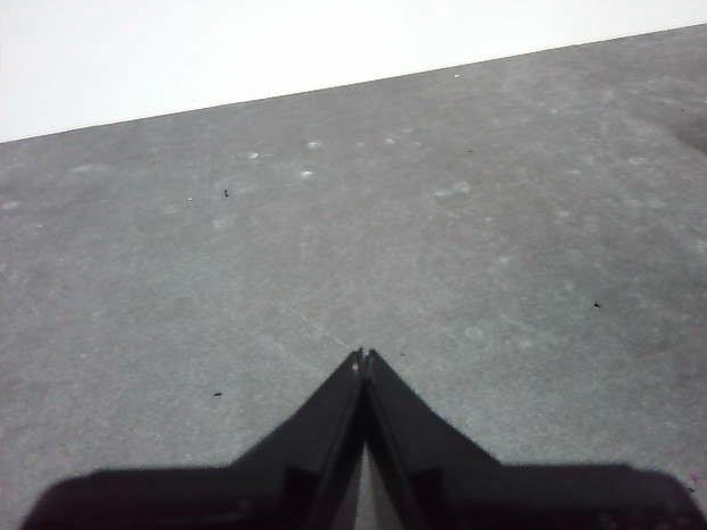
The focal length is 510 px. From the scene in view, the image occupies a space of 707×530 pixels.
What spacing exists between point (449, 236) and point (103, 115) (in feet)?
1.764

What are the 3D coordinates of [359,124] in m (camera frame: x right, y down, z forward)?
(0.007, -0.162, 0.591)

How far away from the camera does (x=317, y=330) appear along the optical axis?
30.8 centimetres

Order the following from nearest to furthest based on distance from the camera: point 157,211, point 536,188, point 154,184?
1. point 536,188
2. point 157,211
3. point 154,184

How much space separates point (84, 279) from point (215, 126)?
0.316 metres

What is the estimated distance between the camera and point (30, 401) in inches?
11.34

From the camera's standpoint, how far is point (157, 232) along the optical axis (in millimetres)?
432

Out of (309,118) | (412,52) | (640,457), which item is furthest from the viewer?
(412,52)

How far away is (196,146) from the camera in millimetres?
586

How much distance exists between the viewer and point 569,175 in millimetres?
432

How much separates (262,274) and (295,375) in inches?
4.08

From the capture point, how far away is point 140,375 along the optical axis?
29.5 centimetres

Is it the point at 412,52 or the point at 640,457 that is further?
the point at 412,52

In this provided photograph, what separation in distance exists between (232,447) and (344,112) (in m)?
0.470

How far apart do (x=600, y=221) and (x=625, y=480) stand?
13.85 inches

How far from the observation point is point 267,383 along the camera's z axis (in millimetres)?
279

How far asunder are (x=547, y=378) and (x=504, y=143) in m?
0.303

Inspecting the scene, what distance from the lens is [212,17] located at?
653 millimetres

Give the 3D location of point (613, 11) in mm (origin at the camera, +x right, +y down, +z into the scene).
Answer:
(378, -369, 744)

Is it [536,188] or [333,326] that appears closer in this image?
[333,326]

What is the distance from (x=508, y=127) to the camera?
0.531 metres

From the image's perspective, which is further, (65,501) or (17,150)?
(17,150)

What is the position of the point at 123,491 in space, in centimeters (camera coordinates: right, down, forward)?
(-2.4, 2.4, 5.5)
